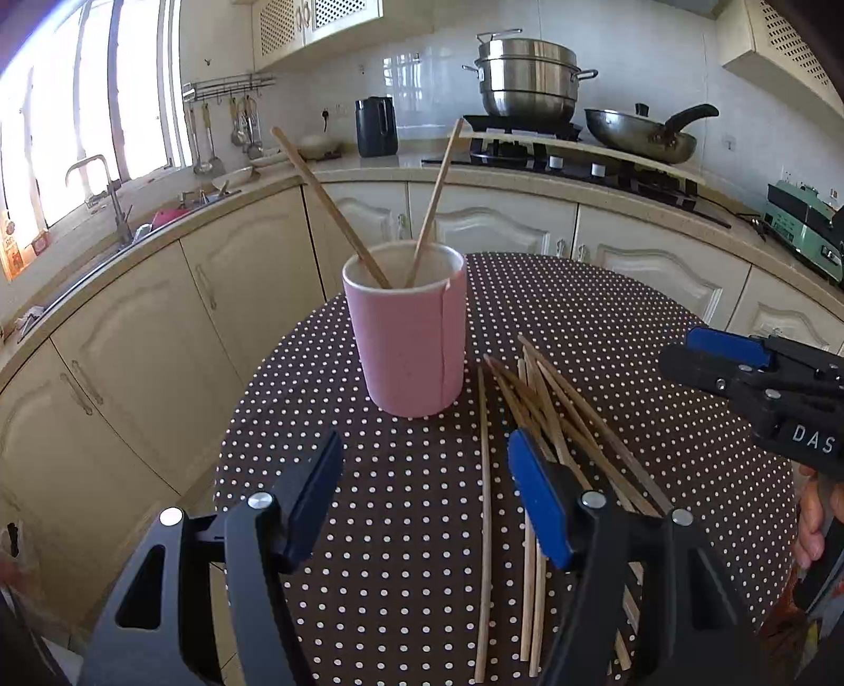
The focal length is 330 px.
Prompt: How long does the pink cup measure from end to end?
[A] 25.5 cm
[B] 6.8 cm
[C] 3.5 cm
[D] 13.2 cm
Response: D

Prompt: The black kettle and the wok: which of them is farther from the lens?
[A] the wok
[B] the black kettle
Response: B

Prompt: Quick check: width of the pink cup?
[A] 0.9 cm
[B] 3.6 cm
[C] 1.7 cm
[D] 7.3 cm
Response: D

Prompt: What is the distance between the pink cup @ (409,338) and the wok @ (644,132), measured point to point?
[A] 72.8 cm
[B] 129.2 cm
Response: A

